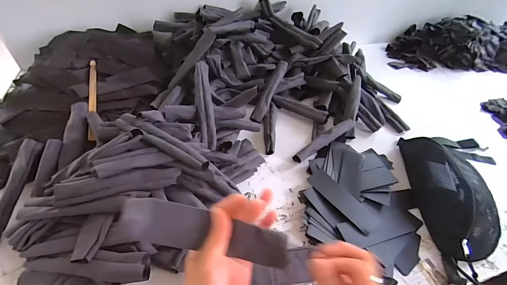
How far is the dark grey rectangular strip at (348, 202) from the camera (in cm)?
50.1
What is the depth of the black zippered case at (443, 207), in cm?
51.8
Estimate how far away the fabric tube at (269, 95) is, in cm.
68.4
